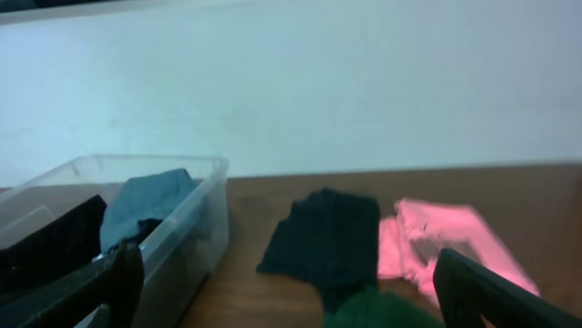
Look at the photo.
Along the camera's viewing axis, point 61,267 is 0.354m out.
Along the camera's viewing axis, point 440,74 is 0.553m out.
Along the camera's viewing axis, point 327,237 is 0.415m out.
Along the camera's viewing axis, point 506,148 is 0.601m out.
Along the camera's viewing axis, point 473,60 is 0.539m out.
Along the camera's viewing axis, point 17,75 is 0.614m out.
